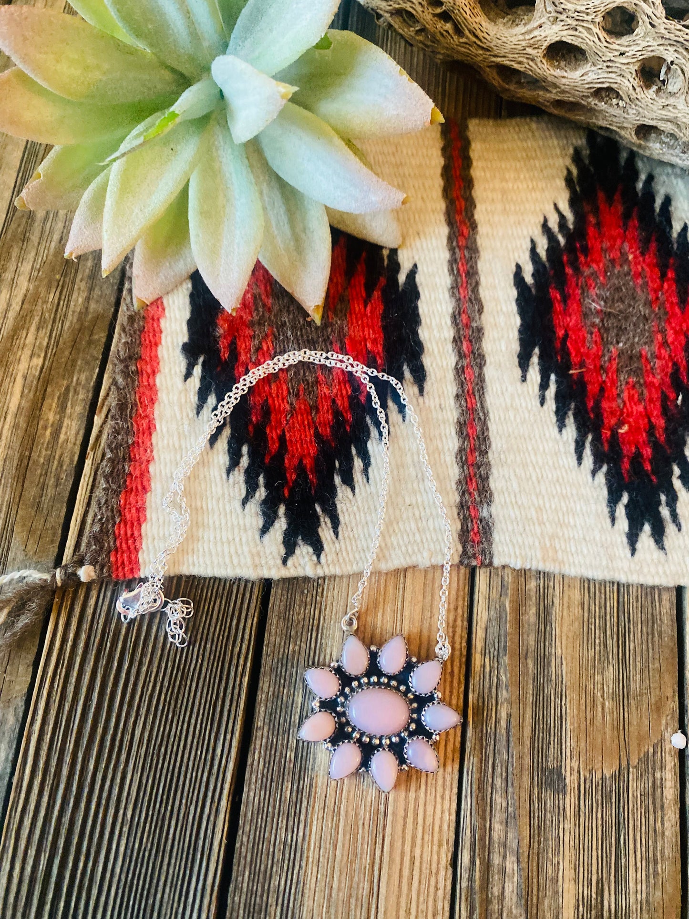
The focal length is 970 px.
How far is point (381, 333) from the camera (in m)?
0.29
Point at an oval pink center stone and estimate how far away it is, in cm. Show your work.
Location: (378, 711)
Edges: (348, 707), (408, 716)
Span in pixels = √((408 − 348)² + (716 − 707)²) = 61 px
True span ≈ 1.6 cm
Distance from the camera = focal length × true span / span in pixels = 970 × 1.6 / 61 = 25.4 cm
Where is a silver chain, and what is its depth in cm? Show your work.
Location: (180, 509)
Edges: (117, 603), (417, 421)
Span in pixels = √((417 − 117)² + (603 − 421)²) = 351 px
True span ≈ 9.9 cm
Distance from the camera = focal length × true span / span in pixels = 970 × 9.9 / 351 = 27.4 cm
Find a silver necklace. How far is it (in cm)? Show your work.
Location: (363, 680)
Edges: (234, 386), (403, 768)
Span in pixels = √((403 − 234)² + (768 − 386)²) = 418 px
True span ≈ 11.4 cm
Distance from the camera = focal length × true span / span in pixels = 970 × 11.4 / 418 = 26.5 cm
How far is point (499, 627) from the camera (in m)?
0.28
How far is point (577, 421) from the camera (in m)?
0.29
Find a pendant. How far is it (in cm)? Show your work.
Location: (377, 710)
Edges: (304, 677), (437, 738)
Span in pixels = √((437 − 304)² + (738 − 677)²) = 146 px
True span ≈ 3.9 cm
Distance from the camera = focal length × true span / span in pixels = 970 × 3.9 / 146 = 25.9 cm
